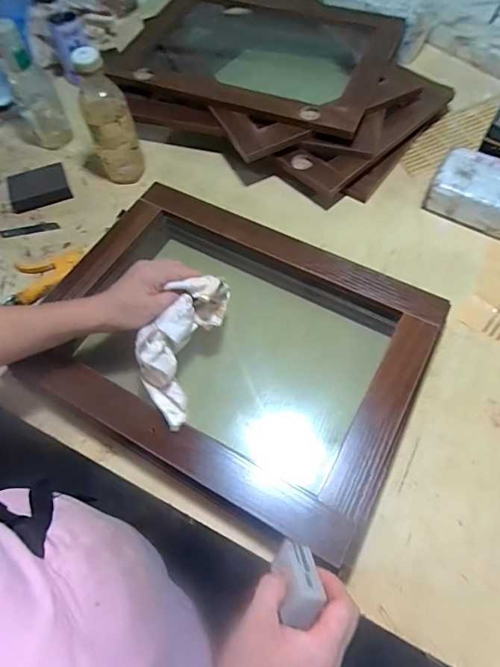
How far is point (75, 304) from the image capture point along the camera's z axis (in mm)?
490

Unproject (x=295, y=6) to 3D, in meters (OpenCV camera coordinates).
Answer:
(0.095, -0.674, 0.872)

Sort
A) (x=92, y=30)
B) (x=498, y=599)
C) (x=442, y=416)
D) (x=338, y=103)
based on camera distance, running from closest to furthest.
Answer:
(x=498, y=599) < (x=442, y=416) < (x=338, y=103) < (x=92, y=30)

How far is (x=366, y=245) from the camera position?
682 millimetres

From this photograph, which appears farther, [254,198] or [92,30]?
[92,30]

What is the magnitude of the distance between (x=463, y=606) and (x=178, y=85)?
91.0cm

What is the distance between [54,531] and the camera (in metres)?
0.385

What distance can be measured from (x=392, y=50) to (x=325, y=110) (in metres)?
0.195

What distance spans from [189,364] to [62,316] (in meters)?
0.175

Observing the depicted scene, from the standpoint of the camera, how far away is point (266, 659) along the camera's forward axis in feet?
1.015

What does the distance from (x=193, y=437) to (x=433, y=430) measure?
296 mm

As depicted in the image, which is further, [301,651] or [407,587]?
[407,587]

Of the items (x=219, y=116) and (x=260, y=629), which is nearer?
(x=260, y=629)

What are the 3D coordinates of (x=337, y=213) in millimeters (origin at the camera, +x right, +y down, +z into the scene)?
(149, -205, 718)

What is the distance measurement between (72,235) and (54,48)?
678 mm

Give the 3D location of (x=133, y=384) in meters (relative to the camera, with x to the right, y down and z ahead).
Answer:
(-0.152, 0.067, 0.550)

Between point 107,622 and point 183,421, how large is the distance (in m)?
0.198

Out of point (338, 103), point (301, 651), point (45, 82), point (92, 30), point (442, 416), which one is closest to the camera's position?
point (301, 651)

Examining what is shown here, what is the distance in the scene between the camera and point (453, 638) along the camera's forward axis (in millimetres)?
424

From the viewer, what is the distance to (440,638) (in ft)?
1.393

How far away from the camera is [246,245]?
2.048 ft

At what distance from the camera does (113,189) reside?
80.0 centimetres

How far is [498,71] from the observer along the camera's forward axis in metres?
0.840
